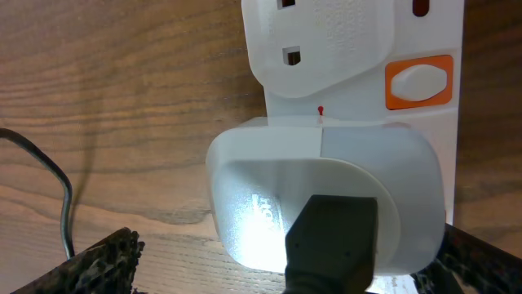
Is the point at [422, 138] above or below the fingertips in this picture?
Above
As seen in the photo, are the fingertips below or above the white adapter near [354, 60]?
Below
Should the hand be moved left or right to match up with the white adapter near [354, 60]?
Right
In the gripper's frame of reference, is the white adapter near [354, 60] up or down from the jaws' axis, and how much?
Up: 2.4 inches
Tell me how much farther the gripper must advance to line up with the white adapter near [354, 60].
Approx. 0.6 inches
